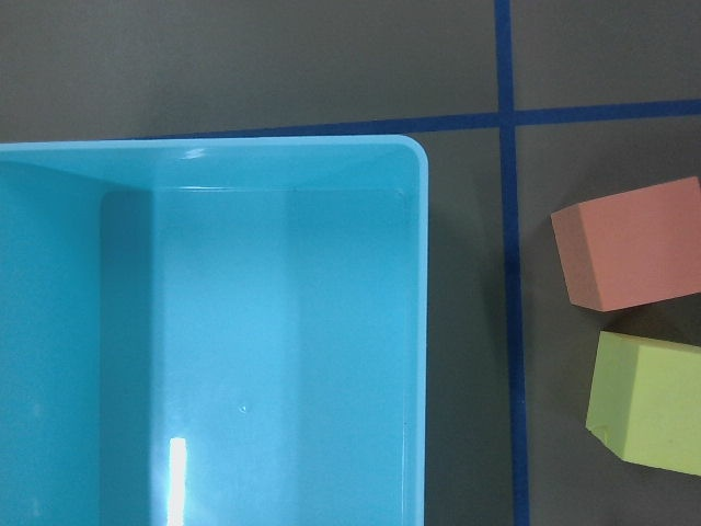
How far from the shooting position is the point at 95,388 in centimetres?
37.1

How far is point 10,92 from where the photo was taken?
0.383 metres

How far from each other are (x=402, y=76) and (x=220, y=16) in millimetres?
137

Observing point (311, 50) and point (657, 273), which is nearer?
point (657, 273)

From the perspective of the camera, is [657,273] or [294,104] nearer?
[657,273]

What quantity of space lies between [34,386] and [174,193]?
0.154 meters

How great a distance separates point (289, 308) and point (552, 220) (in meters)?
0.187

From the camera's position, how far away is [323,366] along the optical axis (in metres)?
0.354

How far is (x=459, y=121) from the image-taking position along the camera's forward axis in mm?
342

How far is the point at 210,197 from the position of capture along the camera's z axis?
36.2cm

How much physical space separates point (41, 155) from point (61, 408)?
0.554ft

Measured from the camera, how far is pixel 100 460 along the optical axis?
375 mm

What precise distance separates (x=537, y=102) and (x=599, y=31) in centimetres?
6.0

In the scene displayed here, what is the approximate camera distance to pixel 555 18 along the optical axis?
333mm

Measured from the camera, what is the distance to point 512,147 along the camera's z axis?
338mm

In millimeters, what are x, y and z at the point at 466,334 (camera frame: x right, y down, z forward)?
(78, 47, 343)

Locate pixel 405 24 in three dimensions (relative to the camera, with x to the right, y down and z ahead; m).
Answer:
(0.037, -0.163, 0.345)

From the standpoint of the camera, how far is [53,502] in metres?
0.330

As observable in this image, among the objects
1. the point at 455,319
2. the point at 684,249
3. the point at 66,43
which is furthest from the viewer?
the point at 66,43

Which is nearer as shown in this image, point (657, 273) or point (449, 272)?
point (657, 273)

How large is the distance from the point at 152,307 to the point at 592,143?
32.3cm

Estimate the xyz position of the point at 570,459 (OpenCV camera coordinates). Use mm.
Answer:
(145, 129, 336)

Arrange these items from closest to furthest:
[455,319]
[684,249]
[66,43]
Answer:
[684,249] < [455,319] < [66,43]
